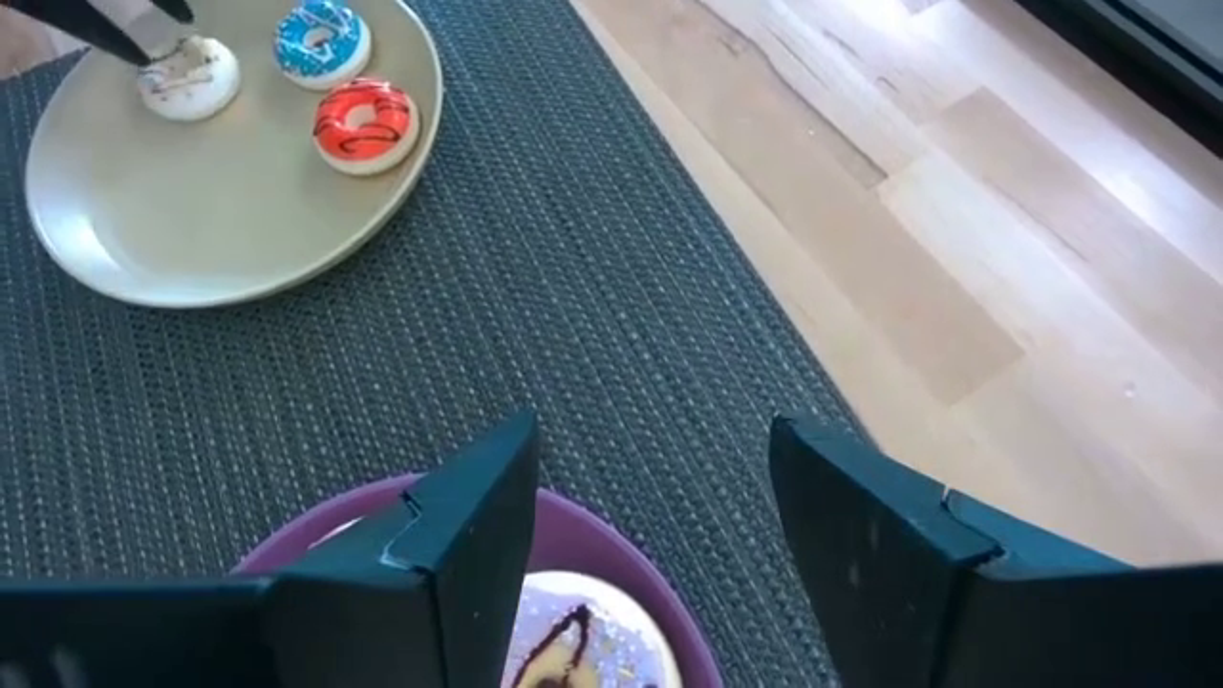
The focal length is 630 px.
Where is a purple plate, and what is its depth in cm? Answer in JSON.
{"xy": [579, 545], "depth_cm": 21.2}
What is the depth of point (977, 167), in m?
0.289
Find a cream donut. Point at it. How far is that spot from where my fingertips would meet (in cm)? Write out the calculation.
Where the fingertips would meet: pixel (668, 451), depth ≈ 10.9 cm
Cream donut: pixel (188, 85), depth ≈ 31.2 cm
Forward = object depth − fingertip depth = 31.2 − 10.9 = 20.3 cm
Right of the fingertips ≈ -22.2 cm
Down from the fingertips ≈ -14.9 cm
Straight-line distance = √(forward² + right² + down²) = √(20.3² + (-22.2)² + (-14.9)²) = 33.6 cm
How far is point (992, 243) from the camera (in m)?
0.274
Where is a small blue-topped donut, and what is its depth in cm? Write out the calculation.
Pixel: (325, 41)
Edges: (276, 44), (371, 44)
Apparent size = 371 − 276 = 95 px
Physical size ≈ 4.8 cm
Distance = focal length × physical size ÷ apparent size = 630 × 4.8 ÷ 95 = 31.8 cm
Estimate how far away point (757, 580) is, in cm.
22.9
